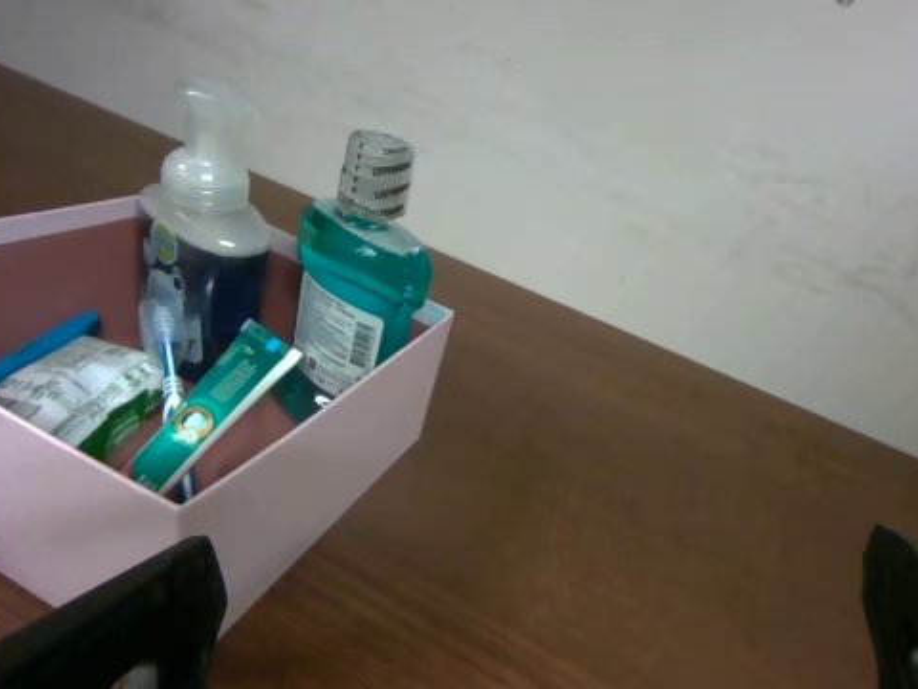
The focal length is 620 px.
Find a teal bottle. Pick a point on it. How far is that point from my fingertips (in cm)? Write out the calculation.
Where the fingertips would meet: at (519, 570), depth ≈ 9.5 cm
Teal bottle: at (366, 280), depth ≈ 30.1 cm
Forward = object depth − fingertip depth = 30.1 − 9.5 = 20.6 cm
Right of the fingertips ≈ -7.4 cm
Down from the fingertips ≈ -6.5 cm
Distance = √(forward² + right² + down²) = √(20.6² + (-7.4)² + (-6.5)²) = 22.8 cm
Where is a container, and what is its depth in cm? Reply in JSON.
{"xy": [52, 517], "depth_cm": 21.1}
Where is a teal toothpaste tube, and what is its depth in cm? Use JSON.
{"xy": [261, 356], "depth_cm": 32.8}
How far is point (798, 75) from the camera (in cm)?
51.2
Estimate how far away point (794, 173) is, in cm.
54.0
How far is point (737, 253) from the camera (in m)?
0.580
